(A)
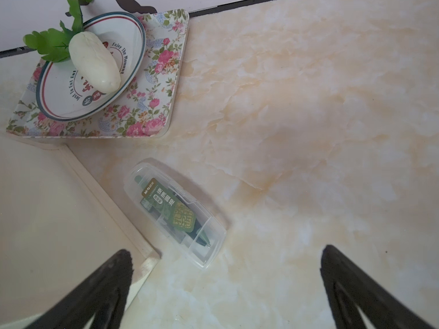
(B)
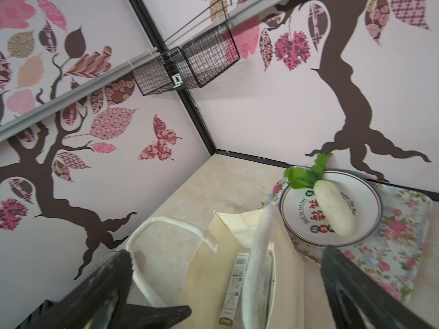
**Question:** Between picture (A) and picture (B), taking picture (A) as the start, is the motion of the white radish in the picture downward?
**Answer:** yes

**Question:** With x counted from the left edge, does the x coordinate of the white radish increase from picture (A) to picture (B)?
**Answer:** yes

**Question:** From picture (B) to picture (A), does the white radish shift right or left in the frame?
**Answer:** left

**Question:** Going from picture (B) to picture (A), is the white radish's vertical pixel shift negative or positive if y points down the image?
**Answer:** negative

